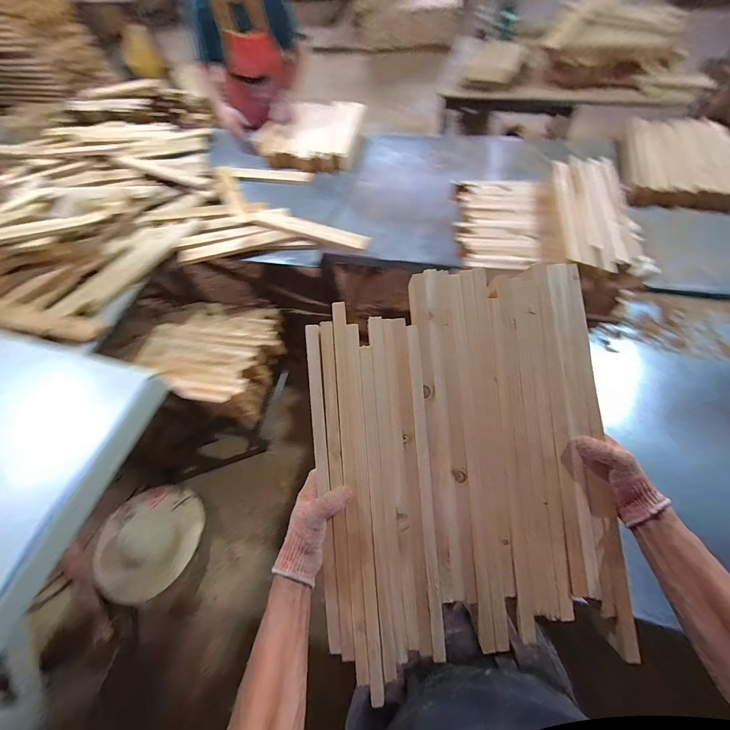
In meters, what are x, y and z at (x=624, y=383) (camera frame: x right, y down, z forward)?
(0.783, 0.056, 0.943)

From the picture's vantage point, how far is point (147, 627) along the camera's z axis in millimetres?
1170

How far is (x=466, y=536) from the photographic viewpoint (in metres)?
0.471

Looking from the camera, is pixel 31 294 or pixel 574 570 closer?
pixel 574 570

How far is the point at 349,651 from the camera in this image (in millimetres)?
457

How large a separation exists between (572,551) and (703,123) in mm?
2258

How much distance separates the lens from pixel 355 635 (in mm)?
457

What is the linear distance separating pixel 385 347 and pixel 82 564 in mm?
1599

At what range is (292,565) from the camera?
42.4cm

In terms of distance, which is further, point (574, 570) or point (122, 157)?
point (122, 157)

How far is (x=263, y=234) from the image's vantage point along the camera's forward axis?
4.131 feet

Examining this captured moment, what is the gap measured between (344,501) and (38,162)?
225.8 cm

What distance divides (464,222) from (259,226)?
0.801 meters

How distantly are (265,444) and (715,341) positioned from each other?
1.741 m

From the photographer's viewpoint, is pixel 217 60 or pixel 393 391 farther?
pixel 217 60

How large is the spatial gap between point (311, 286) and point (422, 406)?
1186 millimetres

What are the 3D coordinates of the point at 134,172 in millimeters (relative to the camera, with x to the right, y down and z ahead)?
(-1045, -873, 1419)

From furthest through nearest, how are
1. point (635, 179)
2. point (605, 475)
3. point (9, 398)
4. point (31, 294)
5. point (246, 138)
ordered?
point (246, 138) → point (635, 179) → point (31, 294) → point (9, 398) → point (605, 475)

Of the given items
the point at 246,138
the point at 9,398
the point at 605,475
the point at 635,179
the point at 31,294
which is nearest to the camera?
the point at 605,475

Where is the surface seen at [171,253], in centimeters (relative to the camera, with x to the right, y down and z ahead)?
(-76.9, -44.2, 124.3)

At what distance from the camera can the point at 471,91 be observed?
1885mm

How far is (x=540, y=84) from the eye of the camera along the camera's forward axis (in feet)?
5.642

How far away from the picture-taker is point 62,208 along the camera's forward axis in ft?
4.043
